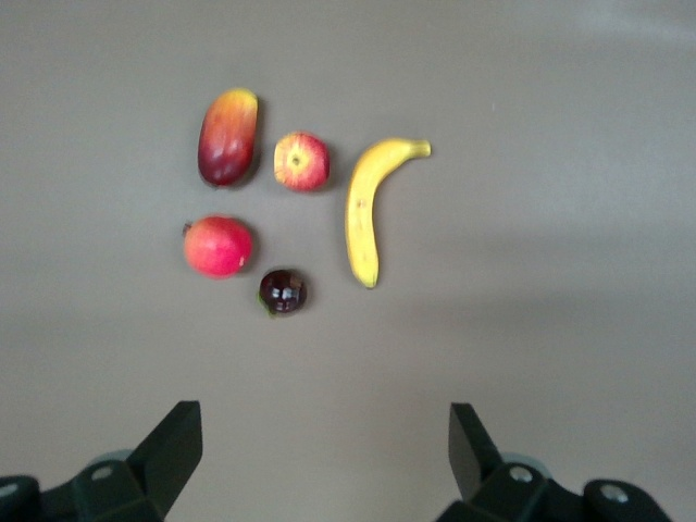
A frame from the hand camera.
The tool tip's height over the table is 39.8 centimeters.
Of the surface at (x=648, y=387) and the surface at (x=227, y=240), the surface at (x=227, y=240) is higher.
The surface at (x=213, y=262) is 6.1 centimeters above the table.
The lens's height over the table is 55.3 centimeters.
